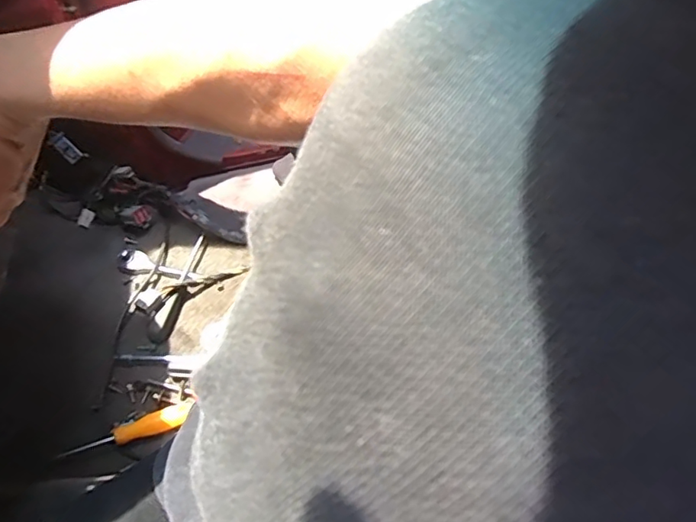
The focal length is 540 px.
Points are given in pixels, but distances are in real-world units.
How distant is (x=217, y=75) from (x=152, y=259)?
65.9cm

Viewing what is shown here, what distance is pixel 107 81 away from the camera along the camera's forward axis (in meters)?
0.23

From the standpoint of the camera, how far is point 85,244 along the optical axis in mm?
816

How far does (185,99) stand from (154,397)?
518 millimetres

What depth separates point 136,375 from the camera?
0.68m

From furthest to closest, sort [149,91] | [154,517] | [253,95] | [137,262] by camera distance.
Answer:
[137,262]
[154,517]
[149,91]
[253,95]

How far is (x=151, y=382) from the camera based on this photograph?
675mm

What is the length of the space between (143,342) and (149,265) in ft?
0.44

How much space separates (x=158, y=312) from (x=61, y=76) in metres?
0.54

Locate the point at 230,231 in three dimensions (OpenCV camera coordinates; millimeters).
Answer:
(-177, -44, 817)

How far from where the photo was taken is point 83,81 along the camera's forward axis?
0.24m

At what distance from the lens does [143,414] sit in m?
0.64

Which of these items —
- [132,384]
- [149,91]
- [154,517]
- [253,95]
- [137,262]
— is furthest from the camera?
[137,262]

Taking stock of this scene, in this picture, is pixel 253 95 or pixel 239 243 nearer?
pixel 253 95

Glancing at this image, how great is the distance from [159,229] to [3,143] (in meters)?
0.59

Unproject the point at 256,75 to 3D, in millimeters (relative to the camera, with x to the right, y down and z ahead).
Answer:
(-34, -69, 200)

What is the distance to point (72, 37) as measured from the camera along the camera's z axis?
244mm

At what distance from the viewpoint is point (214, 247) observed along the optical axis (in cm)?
82.9

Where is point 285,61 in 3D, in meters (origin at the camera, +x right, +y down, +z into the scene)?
(-0.022, -0.071, 0.192)

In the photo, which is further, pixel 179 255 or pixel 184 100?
pixel 179 255

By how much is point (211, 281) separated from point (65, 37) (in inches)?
21.97

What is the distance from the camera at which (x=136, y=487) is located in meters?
0.38
